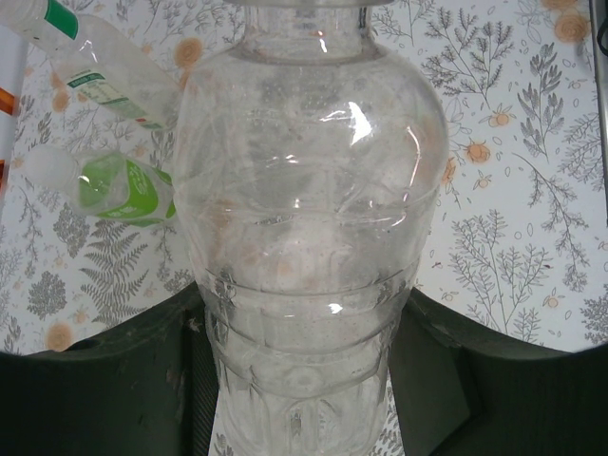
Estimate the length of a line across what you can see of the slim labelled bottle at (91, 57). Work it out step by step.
Real span ≈ 7.0 cm
Edge pixels: (68, 85), (115, 29)
Span in the image = sqrt((115 - 68)^2 + (85 - 29)^2) = 73 px
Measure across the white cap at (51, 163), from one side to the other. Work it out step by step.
Real span ≈ 3.0 cm
Edge pixels: (46, 186), (55, 148)
Span in the image = sqrt((55 - 46)^2 + (186 - 148)^2) = 39 px
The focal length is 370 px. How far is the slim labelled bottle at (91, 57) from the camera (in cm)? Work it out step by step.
Depth = focal length * real span / span in the image = 370 * 7.0 / 73 = 35.5 cm
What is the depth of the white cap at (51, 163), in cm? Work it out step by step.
Depth = focal length * real span / span in the image = 370 * 3.0 / 39 = 28.5 cm
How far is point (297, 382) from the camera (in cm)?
8.1
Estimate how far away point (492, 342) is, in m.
0.07
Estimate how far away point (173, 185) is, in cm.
41.0
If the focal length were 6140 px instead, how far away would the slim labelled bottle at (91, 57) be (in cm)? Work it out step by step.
Depth = focal length * real span / span in the image = 6140 * 7.0 / 73 = 588.8 cm
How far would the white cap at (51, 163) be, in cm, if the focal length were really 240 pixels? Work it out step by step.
Depth = focal length * real span / span in the image = 240 * 3.0 / 39 = 18.5 cm
